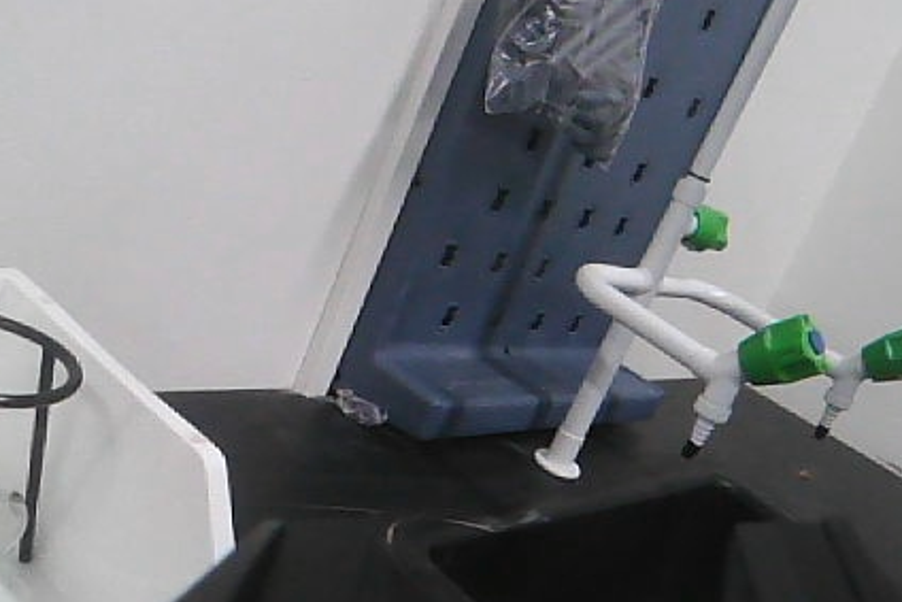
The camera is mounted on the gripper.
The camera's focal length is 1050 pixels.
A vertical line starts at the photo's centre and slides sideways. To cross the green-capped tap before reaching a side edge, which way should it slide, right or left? right
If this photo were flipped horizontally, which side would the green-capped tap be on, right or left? left
